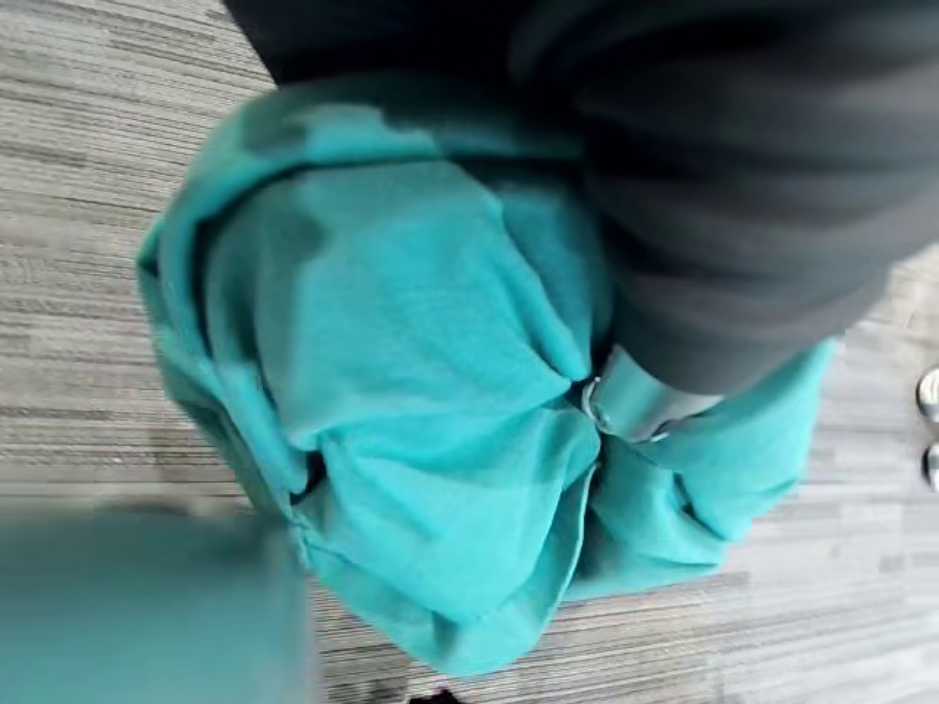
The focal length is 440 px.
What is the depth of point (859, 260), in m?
0.065
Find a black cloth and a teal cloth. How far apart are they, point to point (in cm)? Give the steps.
Black cloth: at (760, 169), depth: about 5.7 cm
Teal cloth: at (376, 282), depth: about 7.5 cm
Gap in the image plane: about 5.5 cm
Depth gap = 7.5 - 5.7 = 1.8 cm
Distance = sqrt(gap in the image plane^2 + depth gap^2) = sqrt(5.5^2 + 1.8^2) = 5.8 cm
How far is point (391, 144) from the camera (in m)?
0.072
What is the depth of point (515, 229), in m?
0.075
